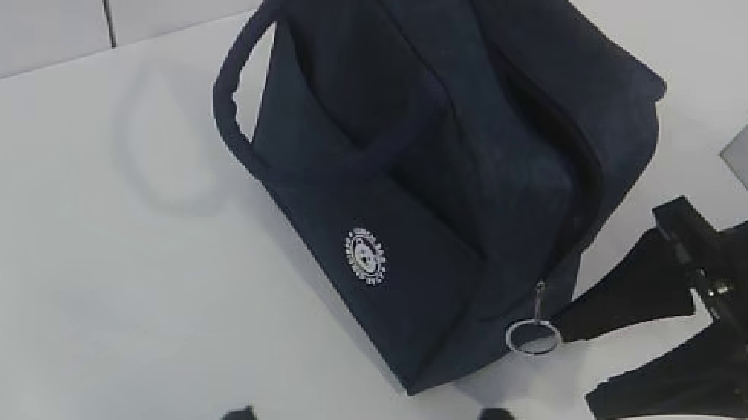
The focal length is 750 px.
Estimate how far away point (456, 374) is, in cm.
43.7
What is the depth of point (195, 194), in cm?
51.0
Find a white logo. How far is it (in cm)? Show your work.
Position in the image: (366, 252)
Edge pixels: (352, 229), (379, 283)
Size in the image = √((379 - 352)² + (283 - 229)²) = 60 px
True size ≈ 3.4 cm
Distance from the camera = focal length · true size / size in the image = 750 · 3.4 / 60 = 42.5 cm
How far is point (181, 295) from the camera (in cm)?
46.4
